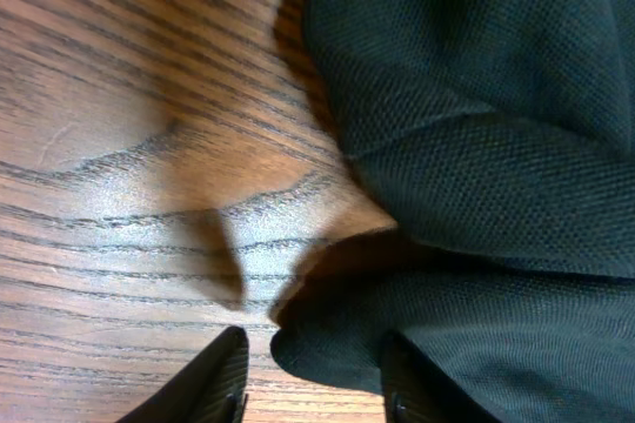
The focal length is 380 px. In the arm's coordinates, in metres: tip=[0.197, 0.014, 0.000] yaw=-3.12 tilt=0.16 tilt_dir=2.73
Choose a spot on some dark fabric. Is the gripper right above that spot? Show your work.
Dark fabric: at (510, 101)
Spot straight below the gripper: (312, 338)
Error right in the picture ~ 0.038 m
Error up in the picture ~ 0.059 m
Picture right, in the arm's axes = (cos(yaw), sin(yaw)) = (cos(-3.12), sin(-3.12)) = (-1.000, -0.022)
Picture up, in the arm's axes = (-sin(yaw), cos(yaw)) = (0.022, -1.000)
Move = error right * picture right + error up * picture up = 0.038 * (-1.000, -0.022) + 0.059 * (0.022, -1.000) = (-0.037, -0.060) m
New position = tip + move = (0.197, 0.014) + (-0.037, -0.060) = (0.160, -0.046) m
Length of the move = sqrt((-0.037)**2 + (-0.060)**2) = 0.070 m
Lined up (within 0.02 m)? 0.070 >= 0.02, so no
